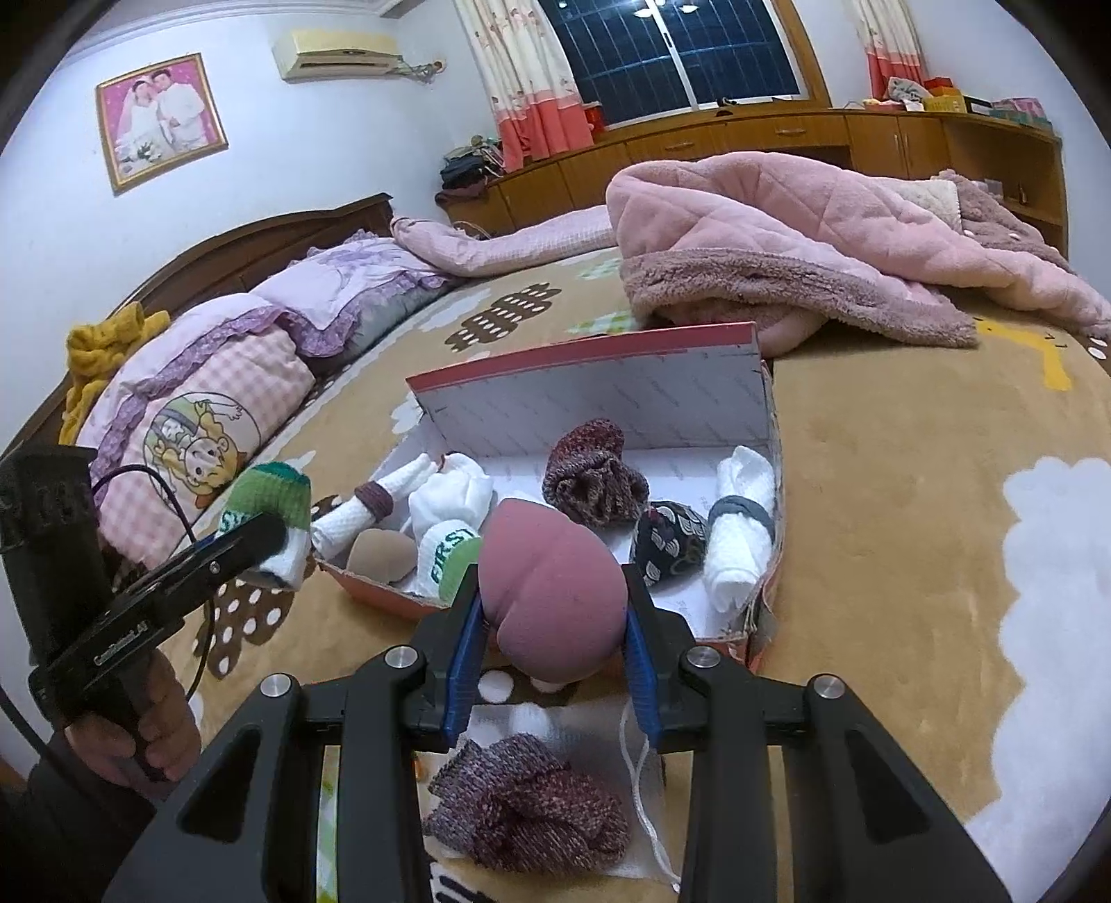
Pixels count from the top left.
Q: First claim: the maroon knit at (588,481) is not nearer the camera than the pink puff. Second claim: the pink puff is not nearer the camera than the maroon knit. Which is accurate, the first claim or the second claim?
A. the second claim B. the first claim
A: B. the first claim
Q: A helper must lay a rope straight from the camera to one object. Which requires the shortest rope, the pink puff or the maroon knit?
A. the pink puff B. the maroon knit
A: A. the pink puff
